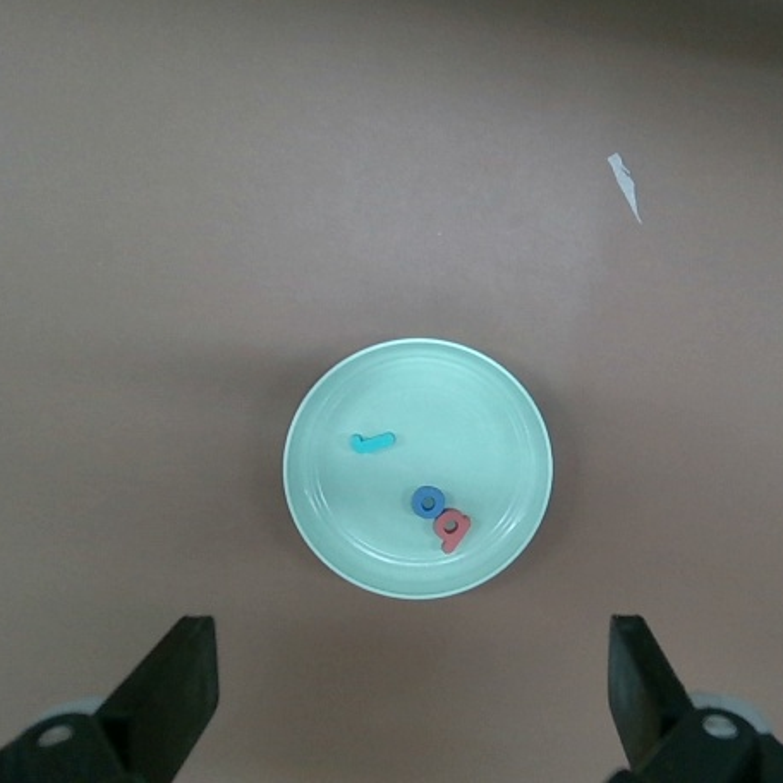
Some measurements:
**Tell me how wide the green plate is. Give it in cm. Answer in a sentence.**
The real-world width of the green plate is close to 19.7 centimetres.

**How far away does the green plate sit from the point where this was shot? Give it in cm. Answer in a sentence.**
The depth of the green plate is 51.0 centimetres.

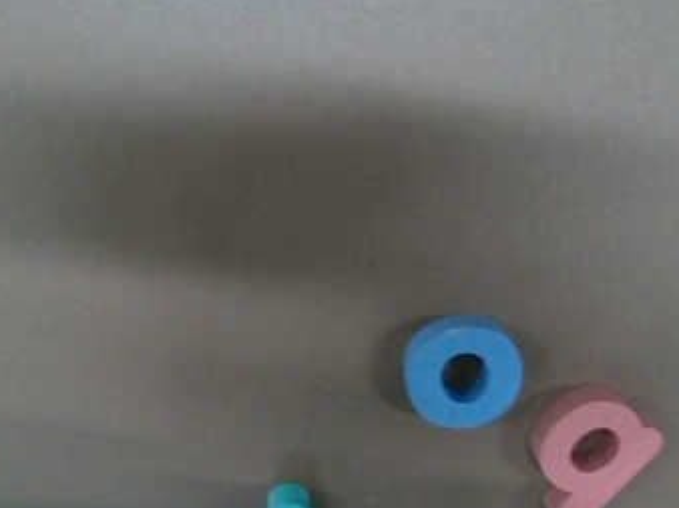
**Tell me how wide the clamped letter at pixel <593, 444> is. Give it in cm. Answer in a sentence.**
The real-world width of the clamped letter at pixel <593, 444> is close to 2.4 centimetres.

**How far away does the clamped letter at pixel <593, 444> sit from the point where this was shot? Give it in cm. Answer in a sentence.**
The depth of the clamped letter at pixel <593, 444> is 18.0 centimetres.

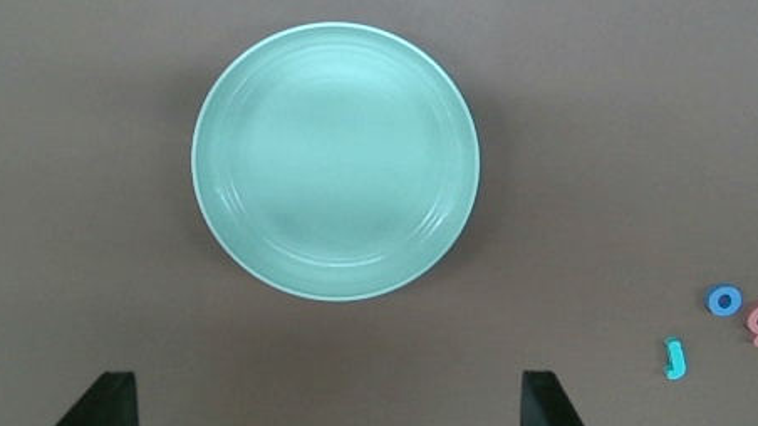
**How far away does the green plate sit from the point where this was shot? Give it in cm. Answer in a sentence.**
The depth of the green plate is 46.7 centimetres.

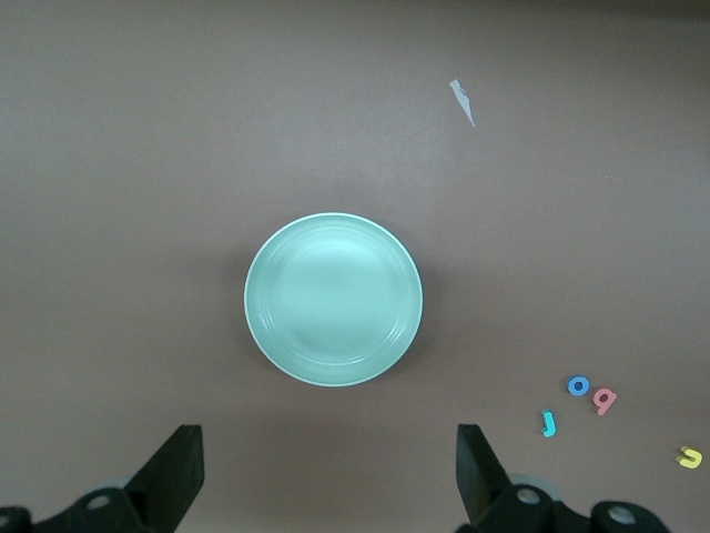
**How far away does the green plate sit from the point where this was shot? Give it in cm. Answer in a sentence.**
The depth of the green plate is 49.7 centimetres.

